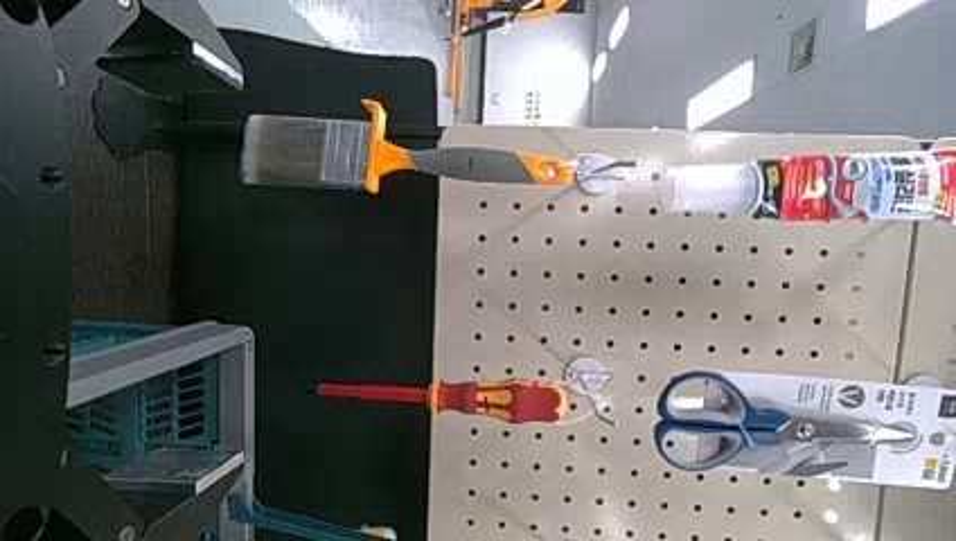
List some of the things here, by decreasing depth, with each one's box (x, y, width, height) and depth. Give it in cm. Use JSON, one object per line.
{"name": "white pegboard", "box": [428, 128, 490, 413], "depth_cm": 42.8}
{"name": "red yellow screwdriver", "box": [309, 379, 259, 45], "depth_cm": 35.0}
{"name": "teal plastic crate", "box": [65, 322, 154, 149], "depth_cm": 34.0}
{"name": "blue scissors", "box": [654, 372, 259, 99], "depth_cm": 33.6}
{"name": "red white glue tube", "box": [663, 149, 293, 74], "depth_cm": 30.8}

